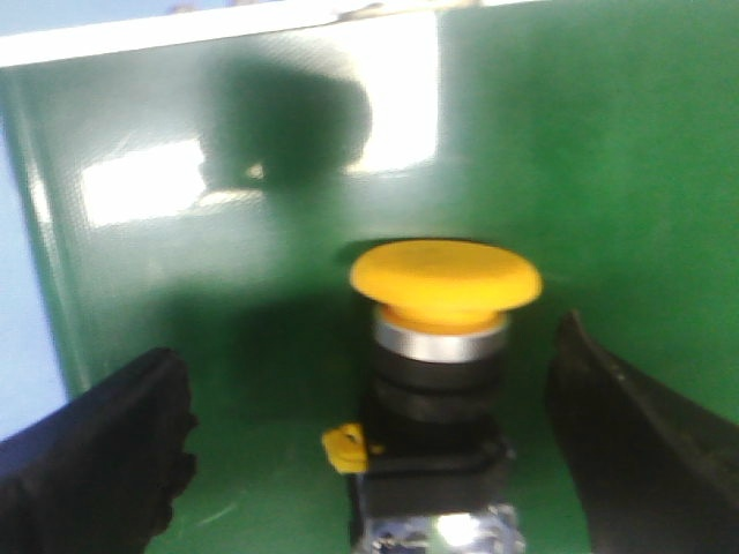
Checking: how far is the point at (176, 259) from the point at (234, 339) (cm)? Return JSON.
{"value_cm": 2.4}
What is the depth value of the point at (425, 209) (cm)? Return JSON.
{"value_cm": 14.0}
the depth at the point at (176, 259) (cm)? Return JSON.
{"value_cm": 13.6}
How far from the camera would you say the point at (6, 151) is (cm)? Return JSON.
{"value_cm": 12.8}
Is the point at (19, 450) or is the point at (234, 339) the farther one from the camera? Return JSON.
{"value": "point at (234, 339)"}
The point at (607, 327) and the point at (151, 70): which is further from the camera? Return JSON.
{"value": "point at (607, 327)"}
